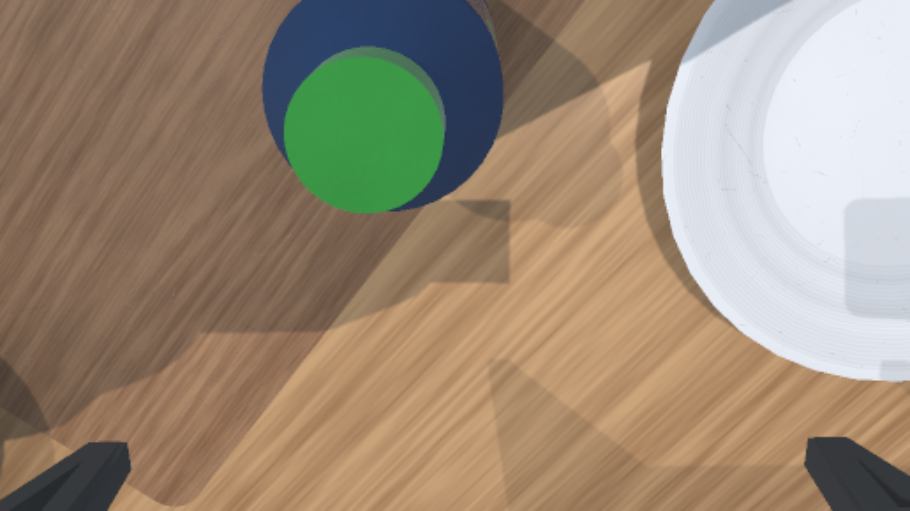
lateral move to align with the spot at 648,30: right: 6 centimeters
forward fingertip travel left to the spot at 648,30: 18 centimeters
fingertip approach offset of the bottle at 376,88: 5 centimeters
the bottle at 376,88 vertical offset from gripper line, end-effector frame: up: 5 centimeters
